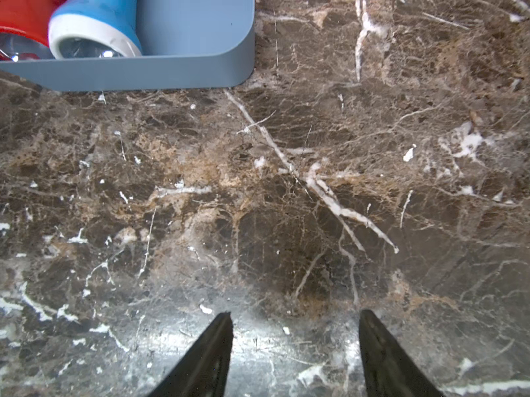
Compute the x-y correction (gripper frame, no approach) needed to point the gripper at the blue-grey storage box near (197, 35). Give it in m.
Left: 0.081 metres, up: 0.117 metres
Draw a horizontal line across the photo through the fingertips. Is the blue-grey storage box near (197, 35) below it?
No
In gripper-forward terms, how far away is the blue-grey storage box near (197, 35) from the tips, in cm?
Roughly 15.4 centimetres
